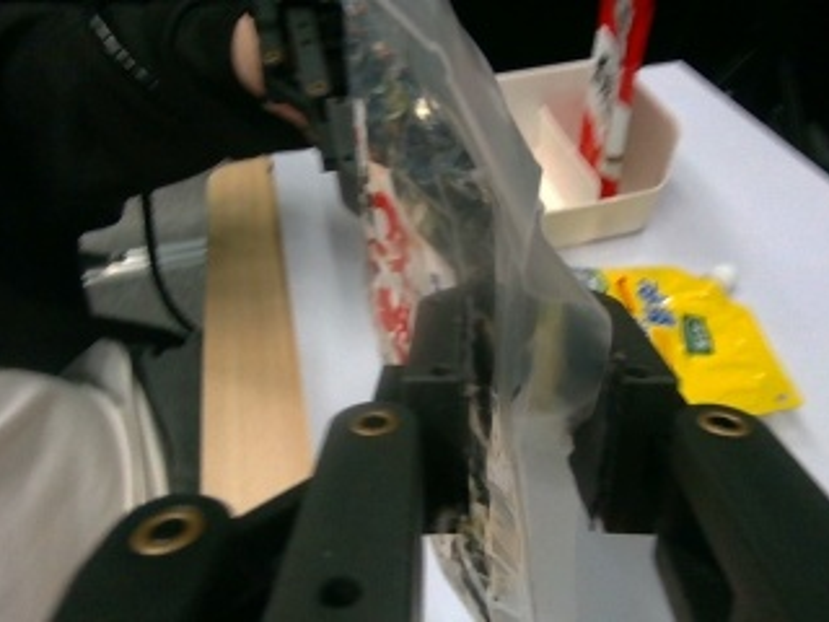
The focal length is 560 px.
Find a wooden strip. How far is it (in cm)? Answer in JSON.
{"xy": [257, 449], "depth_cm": 37.5}
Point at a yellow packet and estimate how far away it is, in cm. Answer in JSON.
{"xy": [705, 335], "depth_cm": 38.7}
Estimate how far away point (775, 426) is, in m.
0.351
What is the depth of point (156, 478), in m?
0.371
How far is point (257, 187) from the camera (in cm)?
57.7
